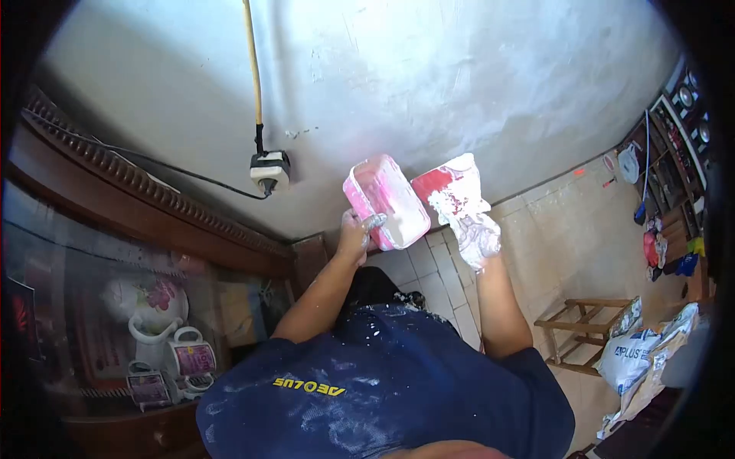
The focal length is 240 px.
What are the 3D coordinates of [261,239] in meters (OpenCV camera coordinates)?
(-0.285, 0.046, 0.608)

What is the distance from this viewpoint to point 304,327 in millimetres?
370

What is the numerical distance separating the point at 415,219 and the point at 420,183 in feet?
0.382

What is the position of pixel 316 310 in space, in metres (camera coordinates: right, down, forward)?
(-0.084, 0.154, 0.389)

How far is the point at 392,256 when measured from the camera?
138.0cm

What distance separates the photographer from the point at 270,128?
375mm

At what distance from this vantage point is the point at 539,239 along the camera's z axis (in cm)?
127.5

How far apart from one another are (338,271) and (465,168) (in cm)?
28.5

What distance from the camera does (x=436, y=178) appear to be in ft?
1.305

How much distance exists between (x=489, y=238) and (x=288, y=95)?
41.0cm

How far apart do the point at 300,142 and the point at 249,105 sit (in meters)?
0.145

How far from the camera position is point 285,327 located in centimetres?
37.4

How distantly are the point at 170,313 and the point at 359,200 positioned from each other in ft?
1.504

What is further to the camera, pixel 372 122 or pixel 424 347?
pixel 372 122

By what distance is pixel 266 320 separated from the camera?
55.4 cm

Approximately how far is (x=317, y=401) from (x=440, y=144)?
24.67 inches

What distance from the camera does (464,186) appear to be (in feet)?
1.241

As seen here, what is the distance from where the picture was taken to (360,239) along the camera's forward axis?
0.418 meters

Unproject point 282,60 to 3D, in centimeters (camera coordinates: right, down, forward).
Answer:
(-12.0, -23.7, 26.6)
